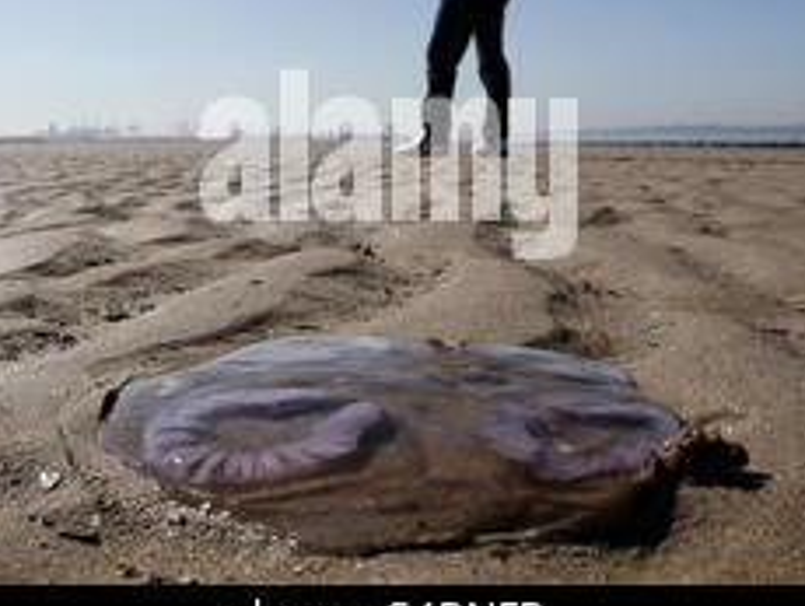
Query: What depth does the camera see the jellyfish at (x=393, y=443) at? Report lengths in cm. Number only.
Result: 42.8
